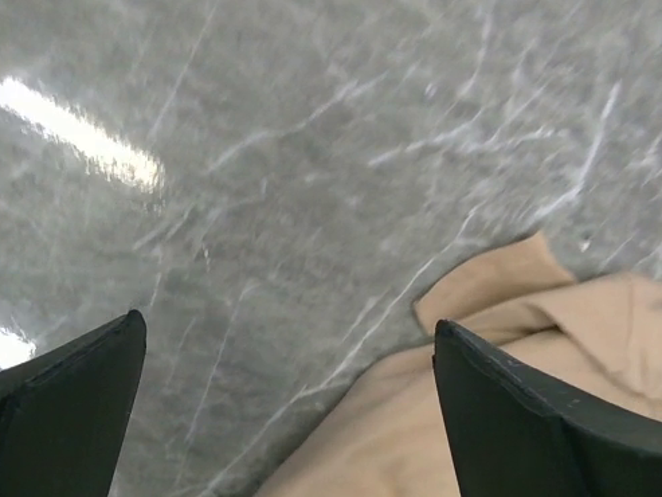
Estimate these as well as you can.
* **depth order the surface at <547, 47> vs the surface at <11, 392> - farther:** The surface at <547, 47>.
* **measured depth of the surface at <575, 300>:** 35.6 centimetres.
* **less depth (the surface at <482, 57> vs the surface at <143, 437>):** The surface at <143, 437>.
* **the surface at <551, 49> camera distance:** 38.8 centimetres.
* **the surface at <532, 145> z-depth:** 38.5 centimetres.
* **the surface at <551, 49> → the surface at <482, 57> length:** 6.3 centimetres.
